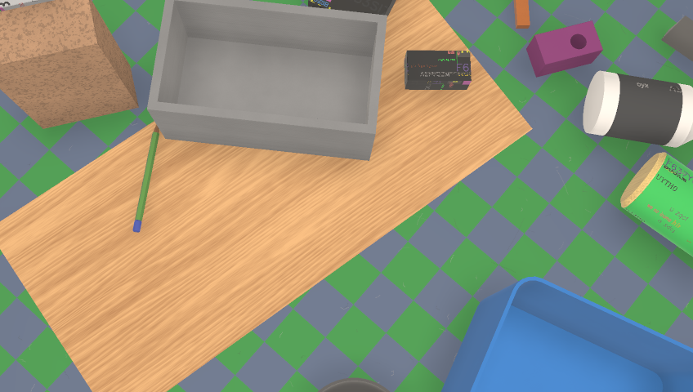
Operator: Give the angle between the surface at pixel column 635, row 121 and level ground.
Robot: 44°.
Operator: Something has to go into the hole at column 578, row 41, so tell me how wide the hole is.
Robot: 1.6 centimetres.
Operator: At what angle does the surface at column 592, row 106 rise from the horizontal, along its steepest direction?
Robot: 90°.
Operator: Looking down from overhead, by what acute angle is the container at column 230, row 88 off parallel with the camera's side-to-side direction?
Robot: 6°.
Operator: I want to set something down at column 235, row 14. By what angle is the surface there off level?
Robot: 90°.
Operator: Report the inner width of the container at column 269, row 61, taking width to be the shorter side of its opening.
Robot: 10.0 centimetres.
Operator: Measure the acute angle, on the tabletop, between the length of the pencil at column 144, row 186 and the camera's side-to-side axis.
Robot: 82°.
